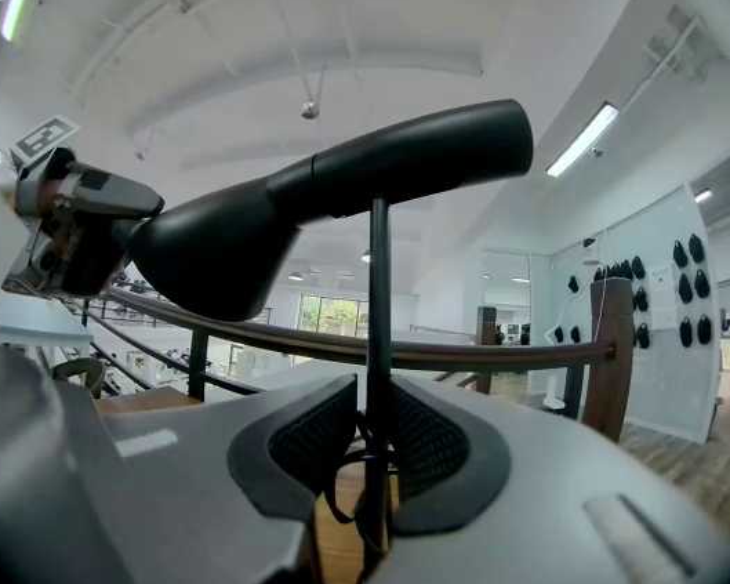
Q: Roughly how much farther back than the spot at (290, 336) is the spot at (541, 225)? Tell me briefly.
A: Estimated 2.25 metres.
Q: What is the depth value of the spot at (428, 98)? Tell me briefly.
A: 2.01 metres or so.
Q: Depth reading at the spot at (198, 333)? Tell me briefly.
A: About 0.70 metres.
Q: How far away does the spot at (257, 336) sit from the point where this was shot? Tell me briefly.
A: It's 0.65 metres away.
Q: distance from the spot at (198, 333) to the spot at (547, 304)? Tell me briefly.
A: ~4.28 metres
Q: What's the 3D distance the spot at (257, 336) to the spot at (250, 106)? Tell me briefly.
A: Straight line: 3.57 metres.
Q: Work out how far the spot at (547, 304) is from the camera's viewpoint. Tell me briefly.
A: Roughly 2.85 metres.
